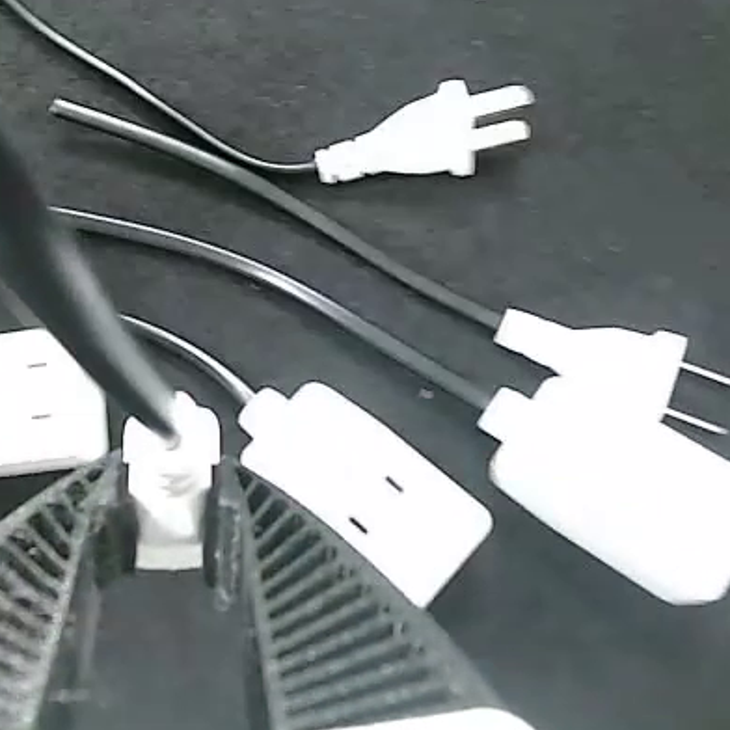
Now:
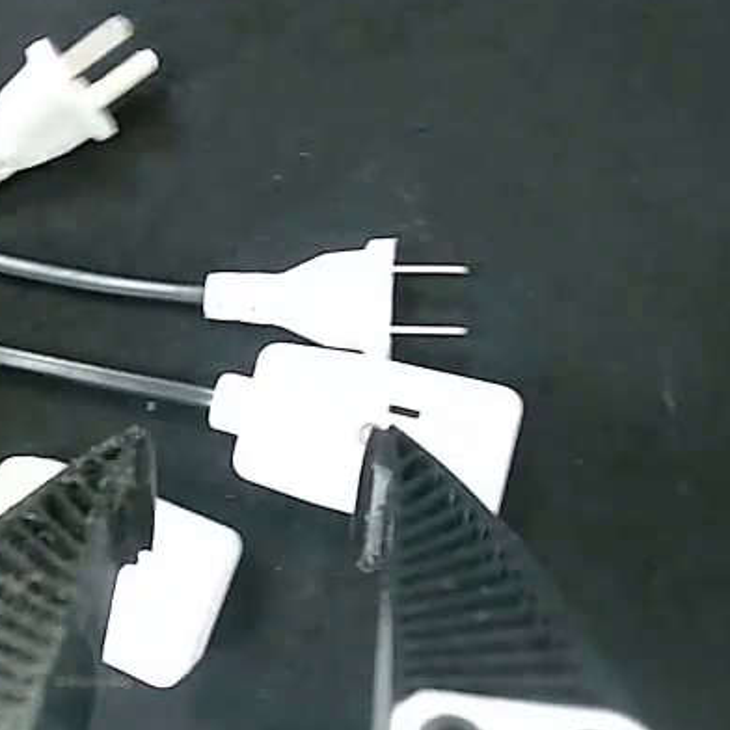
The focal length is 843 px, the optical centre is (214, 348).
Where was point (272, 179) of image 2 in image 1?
[583, 256]
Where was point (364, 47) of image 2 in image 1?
[686, 187]
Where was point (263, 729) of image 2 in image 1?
hidden
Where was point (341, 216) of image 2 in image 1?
[631, 306]
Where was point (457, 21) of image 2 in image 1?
out of view
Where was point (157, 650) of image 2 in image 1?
[404, 575]
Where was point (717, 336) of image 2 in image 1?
out of view
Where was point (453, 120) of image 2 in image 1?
out of view
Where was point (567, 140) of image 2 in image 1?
out of view
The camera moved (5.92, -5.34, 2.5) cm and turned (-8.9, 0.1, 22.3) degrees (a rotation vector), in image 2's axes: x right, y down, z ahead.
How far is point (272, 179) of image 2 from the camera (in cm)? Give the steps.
Match in image 1: (583, 256)
Lens distortion: small
Corrected for the turn = (583, 256) rotated by (8.9, -0.1, -22.3) degrees = (506, -17)
Shift in x = 506 − 272 = 234 px
Pixels from centre = 506 − 214 = 292 px
Depth = (focal length × move right − pixels from centre × move ahead) ÷ shift = (843 × 5.92 − 292 × 2.5) ÷ 234 = (4990.56 − 730) ÷ 234 = 4260.56 ÷ 234 = 18.2 cm
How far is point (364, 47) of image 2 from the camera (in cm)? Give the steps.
Match in image 1: (686, 187)
Lens distortion: small
Corrected for the turn = (686, 187) rotated by (8.9, -0.1, -22.3) degrees = (584, -131)
Shift in x = 584 − 364 = 220 px
Pixels from centre = 584 − 214 = 370 px
Depth = (focal length × move right − pixels from centre × move ahead) ÷ shift = (843 × 5.92 − 370 × 2.5) ÷ 220 = (4990.56 − 925) ÷ 220 = 4065.56 ÷ 220 = 18.5 cm
